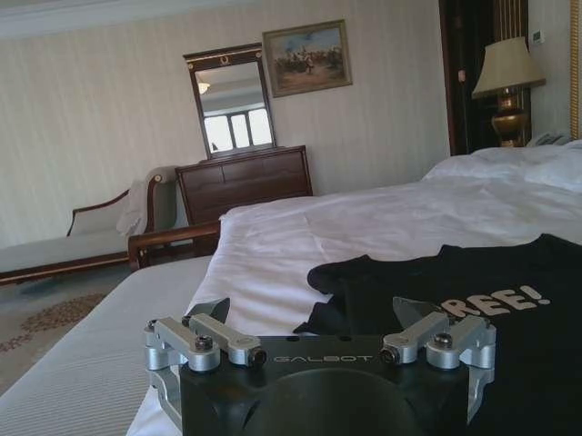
how far past the surface at [476, 173] is the surface at [247, 61], depth-wise
Roughly is fine. Roughly 1.9 metres.
How far is the surface at [454, 76] from where the picture was taken? Roughly is fine. Roughly 3.5 metres.
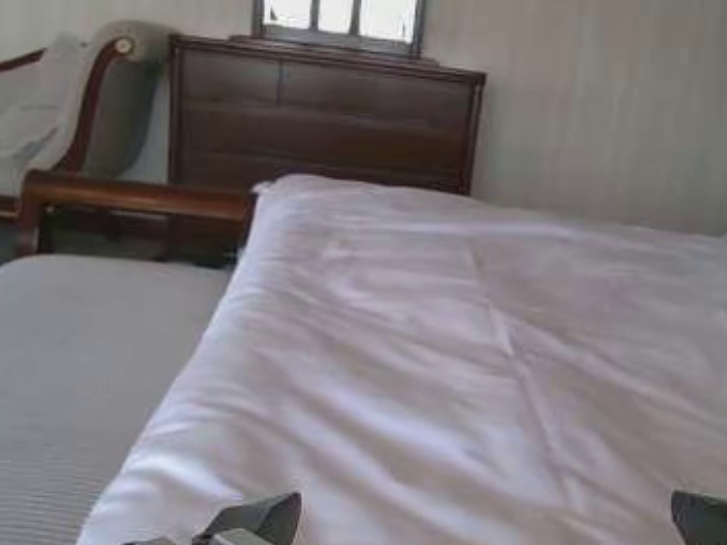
How far is the surface at [575, 471] from where the picture was taken? Roughly is fine. Roughly 0.6 metres.
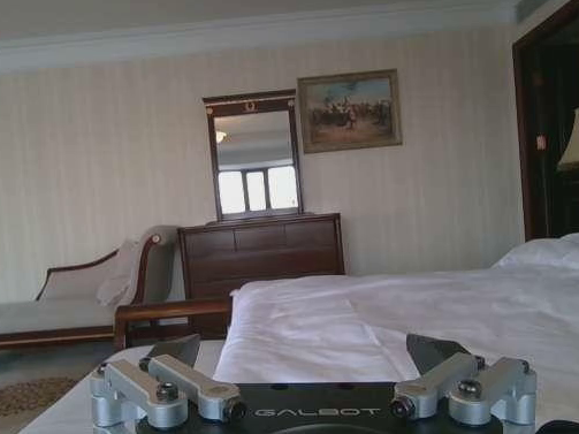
How far is the surface at [132, 257] from where the picture was taken? Roughly is fine. Roughly 3.2 metres.
